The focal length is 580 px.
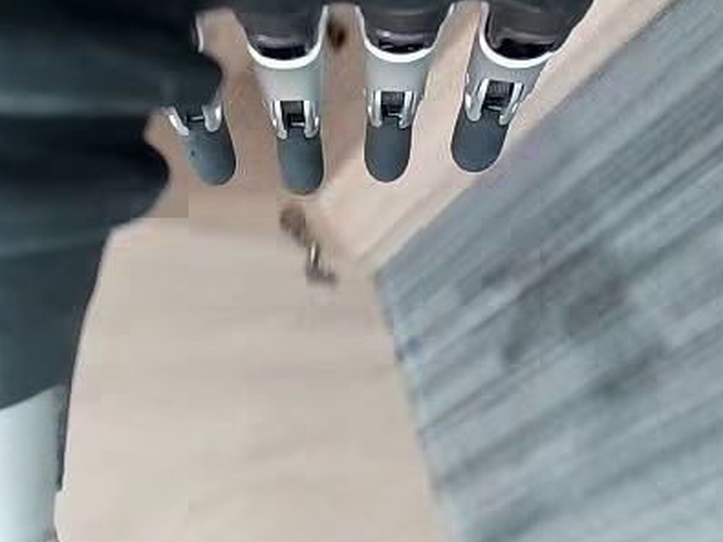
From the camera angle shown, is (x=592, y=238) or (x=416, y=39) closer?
(x=416, y=39)

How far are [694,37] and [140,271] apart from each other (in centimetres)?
56.6

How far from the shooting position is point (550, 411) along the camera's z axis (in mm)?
651

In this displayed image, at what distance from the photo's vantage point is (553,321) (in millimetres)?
657

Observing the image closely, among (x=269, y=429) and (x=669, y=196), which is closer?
(x=269, y=429)

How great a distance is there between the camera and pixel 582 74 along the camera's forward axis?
2.148 feet

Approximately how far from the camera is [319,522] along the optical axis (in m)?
0.488

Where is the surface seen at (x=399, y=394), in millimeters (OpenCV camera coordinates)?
(46, 152, 710)

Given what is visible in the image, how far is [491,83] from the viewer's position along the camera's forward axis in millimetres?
151

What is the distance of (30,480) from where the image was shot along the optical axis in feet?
0.194

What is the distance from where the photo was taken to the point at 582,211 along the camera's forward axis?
0.654 metres

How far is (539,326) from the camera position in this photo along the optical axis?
26.13 inches

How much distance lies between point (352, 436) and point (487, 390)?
0.186 m

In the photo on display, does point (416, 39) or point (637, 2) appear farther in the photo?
point (637, 2)

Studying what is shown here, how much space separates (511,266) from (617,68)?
0.224 m

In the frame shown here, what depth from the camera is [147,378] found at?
394 millimetres

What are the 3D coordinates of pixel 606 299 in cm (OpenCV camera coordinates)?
(24.6, 3.1, 63.4)

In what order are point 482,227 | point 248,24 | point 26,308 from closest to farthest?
point 26,308 < point 248,24 < point 482,227

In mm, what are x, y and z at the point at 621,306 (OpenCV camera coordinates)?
(257, 38, 626)

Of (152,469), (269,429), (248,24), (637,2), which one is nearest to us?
(248,24)

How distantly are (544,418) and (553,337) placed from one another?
0.288 ft

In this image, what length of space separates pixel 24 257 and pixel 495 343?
26.40 inches

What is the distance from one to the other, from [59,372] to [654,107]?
67.5 centimetres
